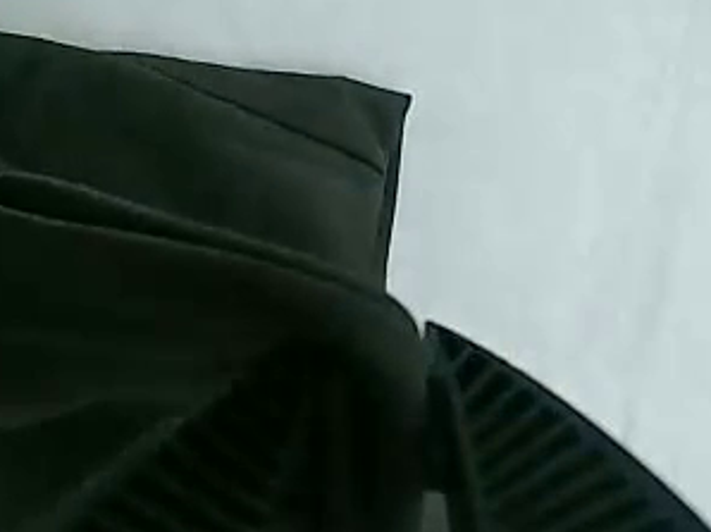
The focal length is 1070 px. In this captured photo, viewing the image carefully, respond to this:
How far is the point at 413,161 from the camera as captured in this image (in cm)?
28.7

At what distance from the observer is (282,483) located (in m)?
0.10

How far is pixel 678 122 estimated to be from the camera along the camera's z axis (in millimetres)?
299

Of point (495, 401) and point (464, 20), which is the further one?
point (464, 20)

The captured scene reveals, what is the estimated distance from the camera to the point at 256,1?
0.936ft

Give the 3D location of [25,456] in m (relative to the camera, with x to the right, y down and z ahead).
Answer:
(-0.070, 0.040, 0.240)

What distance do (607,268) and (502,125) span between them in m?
0.05

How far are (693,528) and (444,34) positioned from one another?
217 mm

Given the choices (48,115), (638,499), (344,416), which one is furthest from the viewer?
(48,115)

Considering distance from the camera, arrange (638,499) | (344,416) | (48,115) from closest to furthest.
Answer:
(638,499)
(344,416)
(48,115)

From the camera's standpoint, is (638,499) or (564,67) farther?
(564,67)

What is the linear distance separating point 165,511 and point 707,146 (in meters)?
0.24

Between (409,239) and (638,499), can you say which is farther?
(409,239)

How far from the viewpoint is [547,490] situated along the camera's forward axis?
101 millimetres

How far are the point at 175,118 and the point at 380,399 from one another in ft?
0.49

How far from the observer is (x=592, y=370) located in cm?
28.8

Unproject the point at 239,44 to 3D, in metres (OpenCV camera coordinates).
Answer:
(-0.030, -0.059, 0.283)

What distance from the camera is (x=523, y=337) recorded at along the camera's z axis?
0.939 feet

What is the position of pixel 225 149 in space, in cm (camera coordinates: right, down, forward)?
(-3.1, -2.8, 25.9)

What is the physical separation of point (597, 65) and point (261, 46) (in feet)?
0.31

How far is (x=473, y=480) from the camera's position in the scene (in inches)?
4.09

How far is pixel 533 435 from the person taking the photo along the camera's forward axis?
0.359 feet
